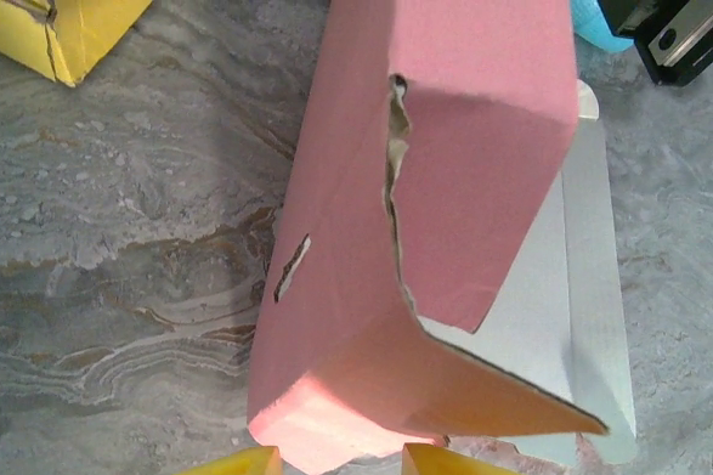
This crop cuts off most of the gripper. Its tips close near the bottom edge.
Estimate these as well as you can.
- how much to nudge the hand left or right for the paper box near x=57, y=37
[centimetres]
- About 9.8 centimetres to the left, I think.
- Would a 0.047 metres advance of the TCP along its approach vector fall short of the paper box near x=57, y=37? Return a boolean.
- true
